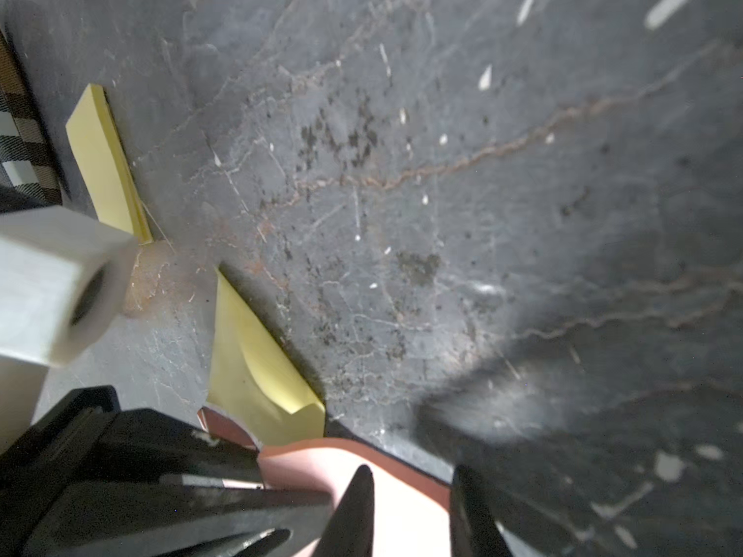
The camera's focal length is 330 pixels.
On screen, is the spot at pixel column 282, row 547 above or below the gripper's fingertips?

below

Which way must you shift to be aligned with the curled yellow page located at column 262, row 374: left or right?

left

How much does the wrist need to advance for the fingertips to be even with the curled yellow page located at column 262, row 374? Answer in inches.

2.0

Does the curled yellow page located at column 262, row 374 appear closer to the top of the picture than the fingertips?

yes

